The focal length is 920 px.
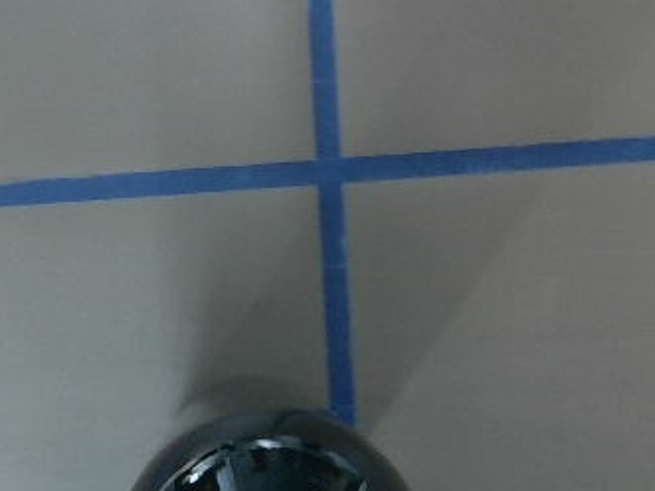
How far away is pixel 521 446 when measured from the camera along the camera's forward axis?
364 millimetres

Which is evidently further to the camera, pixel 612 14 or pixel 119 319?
pixel 612 14

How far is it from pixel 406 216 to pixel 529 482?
114 mm

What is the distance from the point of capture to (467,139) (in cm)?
36.8

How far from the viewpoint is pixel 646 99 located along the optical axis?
37.7 centimetres

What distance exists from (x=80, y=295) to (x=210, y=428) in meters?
0.154

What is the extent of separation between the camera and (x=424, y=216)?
1.196 feet

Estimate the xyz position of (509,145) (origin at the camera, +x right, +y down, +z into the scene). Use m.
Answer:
(0.070, -0.038, 0.370)

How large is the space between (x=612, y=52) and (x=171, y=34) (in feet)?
0.564

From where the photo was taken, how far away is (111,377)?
13.68 inches

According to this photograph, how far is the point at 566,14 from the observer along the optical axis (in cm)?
37.5

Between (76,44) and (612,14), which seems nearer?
(76,44)

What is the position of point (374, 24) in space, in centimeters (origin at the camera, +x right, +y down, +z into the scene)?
(1.8, -8.5, 36.7)

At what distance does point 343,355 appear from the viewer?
358 mm

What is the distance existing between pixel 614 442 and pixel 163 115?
0.217m

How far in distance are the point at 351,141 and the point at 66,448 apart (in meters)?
0.163

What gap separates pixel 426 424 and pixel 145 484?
0.174 m

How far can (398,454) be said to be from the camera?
0.358 m

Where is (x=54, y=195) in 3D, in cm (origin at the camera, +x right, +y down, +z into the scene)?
(-10.6, -2.0, 34.8)

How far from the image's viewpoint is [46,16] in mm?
352
